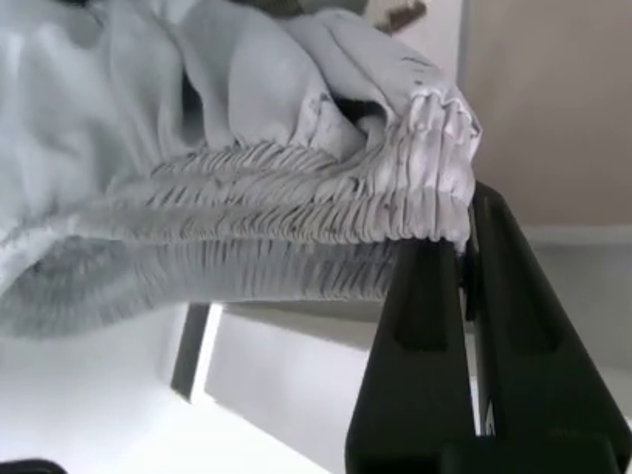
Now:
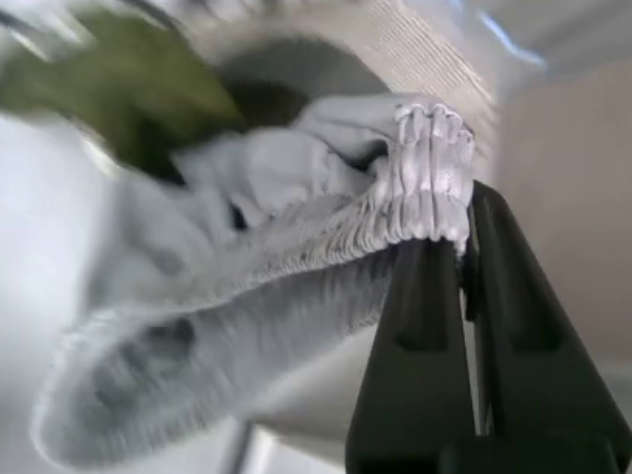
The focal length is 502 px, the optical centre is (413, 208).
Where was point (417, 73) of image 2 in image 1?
out of view
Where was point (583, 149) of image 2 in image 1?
[561, 10]
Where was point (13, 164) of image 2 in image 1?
out of view
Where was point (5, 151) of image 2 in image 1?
out of view
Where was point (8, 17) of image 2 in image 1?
out of view
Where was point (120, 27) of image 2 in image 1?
out of view
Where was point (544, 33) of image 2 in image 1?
out of view
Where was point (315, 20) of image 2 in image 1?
out of view
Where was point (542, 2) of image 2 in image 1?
out of view
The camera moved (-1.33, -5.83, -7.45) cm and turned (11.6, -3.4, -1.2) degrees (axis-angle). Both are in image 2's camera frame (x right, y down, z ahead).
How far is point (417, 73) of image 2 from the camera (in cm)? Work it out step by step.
In image 1: out of view, so can't triangulate
Depth: about 79.8 cm
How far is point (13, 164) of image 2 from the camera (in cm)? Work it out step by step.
In image 1: out of view, so can't triangulate
Depth: about 73.6 cm
